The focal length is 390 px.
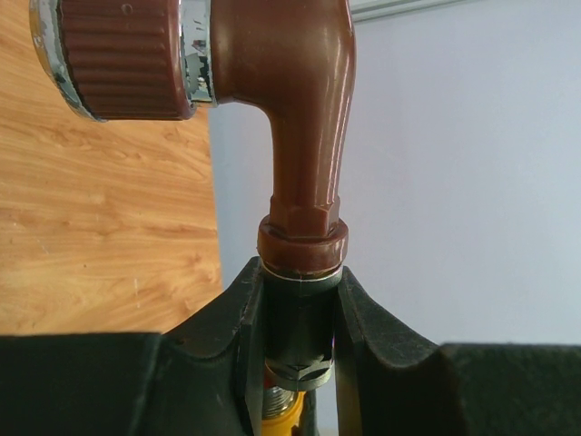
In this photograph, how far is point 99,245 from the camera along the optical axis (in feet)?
1.649

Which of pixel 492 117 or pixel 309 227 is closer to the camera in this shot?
pixel 309 227

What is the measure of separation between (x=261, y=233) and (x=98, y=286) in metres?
0.452

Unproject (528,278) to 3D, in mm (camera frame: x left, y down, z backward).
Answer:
(-483, 123, -772)

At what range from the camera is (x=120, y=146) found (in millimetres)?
566

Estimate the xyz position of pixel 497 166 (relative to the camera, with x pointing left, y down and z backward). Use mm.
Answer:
(-429, -106, -796)

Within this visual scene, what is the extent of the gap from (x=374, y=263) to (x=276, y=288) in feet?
2.507

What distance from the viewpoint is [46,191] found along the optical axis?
0.434 m

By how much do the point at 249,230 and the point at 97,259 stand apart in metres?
0.450

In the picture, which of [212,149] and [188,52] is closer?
[188,52]

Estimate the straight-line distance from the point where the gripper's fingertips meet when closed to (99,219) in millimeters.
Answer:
437

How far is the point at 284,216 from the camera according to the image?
0.107 m

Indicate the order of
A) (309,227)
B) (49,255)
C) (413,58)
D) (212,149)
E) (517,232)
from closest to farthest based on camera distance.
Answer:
(309,227), (49,255), (517,232), (413,58), (212,149)

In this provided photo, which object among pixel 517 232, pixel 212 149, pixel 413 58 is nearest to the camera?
pixel 517 232

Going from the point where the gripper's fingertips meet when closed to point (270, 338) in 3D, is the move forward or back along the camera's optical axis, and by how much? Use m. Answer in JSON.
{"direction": "back", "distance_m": 0.026}

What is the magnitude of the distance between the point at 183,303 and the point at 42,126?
1.182 ft

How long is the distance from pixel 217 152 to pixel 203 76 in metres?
0.885

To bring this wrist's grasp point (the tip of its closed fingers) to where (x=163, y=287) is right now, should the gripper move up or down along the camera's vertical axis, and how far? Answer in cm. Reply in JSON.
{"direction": "down", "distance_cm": 9.1}

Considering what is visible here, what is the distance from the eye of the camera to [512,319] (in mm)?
776

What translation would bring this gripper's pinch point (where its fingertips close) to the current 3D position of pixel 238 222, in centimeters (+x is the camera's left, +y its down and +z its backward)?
(12.7, -0.8, -78.1)

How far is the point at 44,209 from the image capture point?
0.428 meters

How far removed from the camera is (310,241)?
4.24 inches

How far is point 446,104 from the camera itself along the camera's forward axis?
0.826 m

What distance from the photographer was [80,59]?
0.082 meters

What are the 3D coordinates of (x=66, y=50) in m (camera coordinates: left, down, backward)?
(0.046, -0.034, -0.081)
